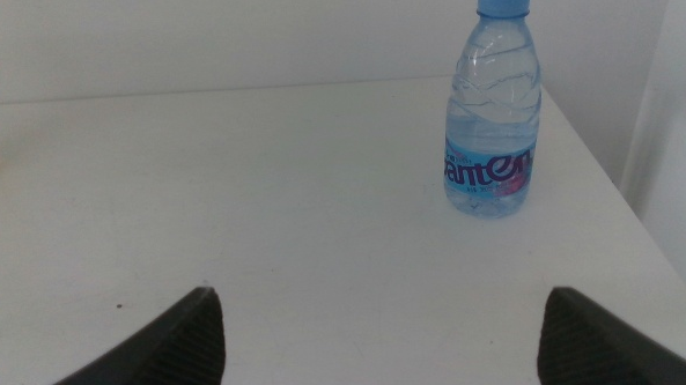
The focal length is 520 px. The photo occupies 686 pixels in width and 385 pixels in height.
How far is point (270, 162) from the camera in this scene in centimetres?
49.4

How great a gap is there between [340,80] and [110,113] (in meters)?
0.27

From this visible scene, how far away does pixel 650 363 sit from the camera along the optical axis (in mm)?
83

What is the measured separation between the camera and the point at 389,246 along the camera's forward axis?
15.19 inches

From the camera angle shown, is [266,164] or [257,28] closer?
[266,164]

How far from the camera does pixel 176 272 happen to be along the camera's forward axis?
37.7 centimetres

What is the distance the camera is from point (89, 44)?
608 mm

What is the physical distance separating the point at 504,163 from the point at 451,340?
5.36 inches

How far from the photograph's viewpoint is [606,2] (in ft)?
1.93

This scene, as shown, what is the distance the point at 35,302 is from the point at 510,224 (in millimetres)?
344

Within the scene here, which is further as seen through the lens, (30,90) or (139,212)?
(30,90)

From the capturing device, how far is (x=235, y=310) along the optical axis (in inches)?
13.50

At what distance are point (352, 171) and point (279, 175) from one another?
0.07 meters

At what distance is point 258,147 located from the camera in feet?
1.70

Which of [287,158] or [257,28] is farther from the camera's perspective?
[257,28]

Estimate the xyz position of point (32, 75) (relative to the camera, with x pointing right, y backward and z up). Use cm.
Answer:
(-37.1, -62.9, 14.0)

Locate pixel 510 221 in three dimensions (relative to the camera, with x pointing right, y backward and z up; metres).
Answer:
(0.129, -0.403, -0.022)

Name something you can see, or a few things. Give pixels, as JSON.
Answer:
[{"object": "water bottle", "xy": [492, 100]}]
